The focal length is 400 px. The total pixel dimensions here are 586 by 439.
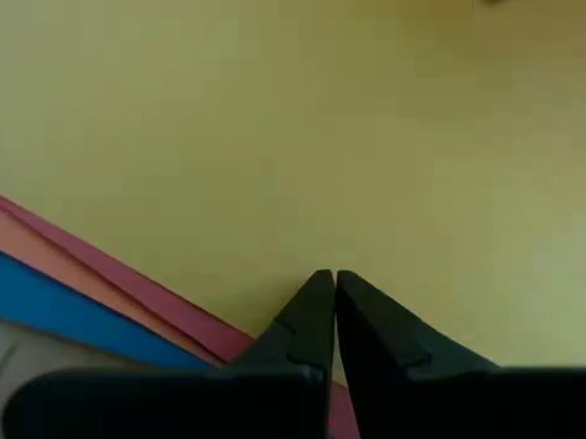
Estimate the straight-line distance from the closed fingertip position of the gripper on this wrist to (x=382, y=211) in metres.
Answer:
0.027

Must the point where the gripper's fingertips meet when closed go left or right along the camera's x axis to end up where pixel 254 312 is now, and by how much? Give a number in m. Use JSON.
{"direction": "left", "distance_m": 0.021}

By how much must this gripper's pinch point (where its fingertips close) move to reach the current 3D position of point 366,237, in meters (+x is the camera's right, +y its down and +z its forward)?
(0.009, -0.015, 0.002)

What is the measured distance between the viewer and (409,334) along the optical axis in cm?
6.8

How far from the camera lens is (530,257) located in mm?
130

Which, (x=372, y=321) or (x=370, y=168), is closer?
(x=372, y=321)

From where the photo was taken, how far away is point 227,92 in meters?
0.106

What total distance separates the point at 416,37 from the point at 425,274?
8.6cm

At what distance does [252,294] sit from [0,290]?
0.050 meters

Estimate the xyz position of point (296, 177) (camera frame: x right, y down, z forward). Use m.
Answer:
(0.001, -0.011, 0.107)

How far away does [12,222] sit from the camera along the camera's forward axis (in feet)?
0.261

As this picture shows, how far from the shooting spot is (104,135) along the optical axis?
0.092 metres

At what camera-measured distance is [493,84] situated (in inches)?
5.82

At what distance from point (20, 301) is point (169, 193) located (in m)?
0.036

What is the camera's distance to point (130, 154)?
0.304ft

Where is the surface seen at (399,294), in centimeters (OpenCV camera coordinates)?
(3.0, 2.1, 10.9)

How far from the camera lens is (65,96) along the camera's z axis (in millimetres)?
93

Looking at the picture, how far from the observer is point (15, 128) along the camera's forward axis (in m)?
0.087

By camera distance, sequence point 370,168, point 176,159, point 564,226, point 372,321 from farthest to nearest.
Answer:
point 564,226 → point 370,168 → point 176,159 → point 372,321

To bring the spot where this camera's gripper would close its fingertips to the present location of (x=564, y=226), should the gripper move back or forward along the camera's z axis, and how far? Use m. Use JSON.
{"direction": "forward", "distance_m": 0.030}

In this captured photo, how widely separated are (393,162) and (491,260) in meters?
0.045

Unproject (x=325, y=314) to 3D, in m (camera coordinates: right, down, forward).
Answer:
(0.006, 0.018, 0.076)

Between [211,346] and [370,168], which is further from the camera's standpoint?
[370,168]

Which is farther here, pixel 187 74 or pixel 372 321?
pixel 187 74

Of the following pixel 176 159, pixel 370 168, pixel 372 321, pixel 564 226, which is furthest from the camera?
pixel 564 226

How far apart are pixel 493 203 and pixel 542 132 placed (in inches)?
1.78

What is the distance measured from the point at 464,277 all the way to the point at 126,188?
0.097 meters
